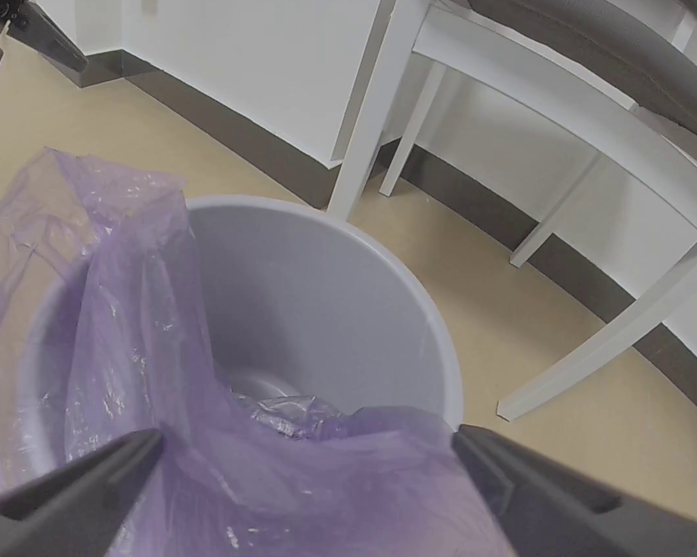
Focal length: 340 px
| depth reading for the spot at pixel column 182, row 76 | 648 millimeters |
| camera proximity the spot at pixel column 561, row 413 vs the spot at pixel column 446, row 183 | The spot at pixel column 561, row 413 |
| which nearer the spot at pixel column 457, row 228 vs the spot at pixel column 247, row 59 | The spot at pixel column 247, row 59 |
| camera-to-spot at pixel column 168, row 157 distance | 610 millimeters |
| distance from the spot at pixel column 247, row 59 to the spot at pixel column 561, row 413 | 827 millimeters |
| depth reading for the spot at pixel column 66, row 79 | 717 millimeters |
